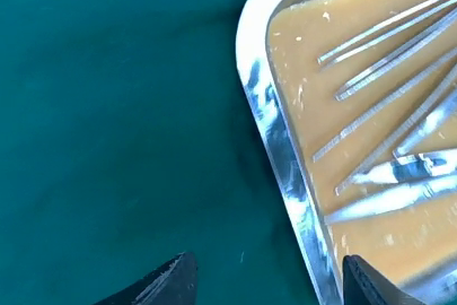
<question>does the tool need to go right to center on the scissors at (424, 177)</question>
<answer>yes</answer>
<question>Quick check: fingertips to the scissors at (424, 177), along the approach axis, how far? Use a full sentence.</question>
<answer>Along where the gripper points, the separation between its tips and the scissors at (424, 177) is 0.09m.</answer>
